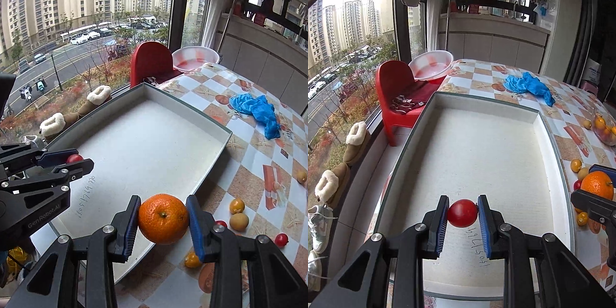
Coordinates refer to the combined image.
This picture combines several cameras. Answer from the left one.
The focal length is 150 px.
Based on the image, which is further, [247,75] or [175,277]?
[247,75]

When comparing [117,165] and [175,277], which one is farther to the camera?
[117,165]

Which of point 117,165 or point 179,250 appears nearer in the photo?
point 179,250

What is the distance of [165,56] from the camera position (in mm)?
850

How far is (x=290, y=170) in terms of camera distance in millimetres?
235

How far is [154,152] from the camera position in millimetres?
245

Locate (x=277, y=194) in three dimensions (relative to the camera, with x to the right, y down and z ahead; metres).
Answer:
(0.220, 0.070, 0.204)

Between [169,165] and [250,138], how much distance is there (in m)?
0.197

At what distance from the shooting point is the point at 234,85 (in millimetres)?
427

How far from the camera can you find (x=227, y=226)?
0.177 m

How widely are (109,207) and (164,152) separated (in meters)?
0.119

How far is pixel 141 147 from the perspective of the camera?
24.8 cm

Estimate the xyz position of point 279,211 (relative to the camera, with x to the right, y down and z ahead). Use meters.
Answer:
(0.215, 0.096, 0.185)

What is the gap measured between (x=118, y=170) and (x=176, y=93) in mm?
241

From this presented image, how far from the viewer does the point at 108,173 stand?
0.715 feet

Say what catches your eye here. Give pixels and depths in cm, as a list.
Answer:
- orange (163, 219): 9.0 cm
- checkered table (254, 170): 23.3 cm

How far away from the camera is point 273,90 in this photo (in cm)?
107.1

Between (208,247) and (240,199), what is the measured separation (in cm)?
15.3
